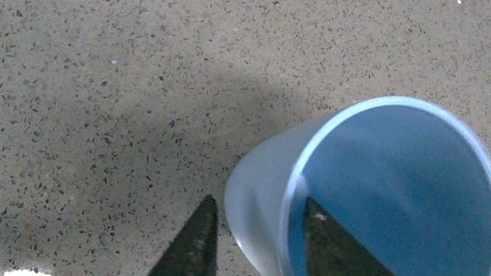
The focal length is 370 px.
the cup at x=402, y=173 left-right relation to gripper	right
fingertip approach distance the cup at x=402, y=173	36 millimetres
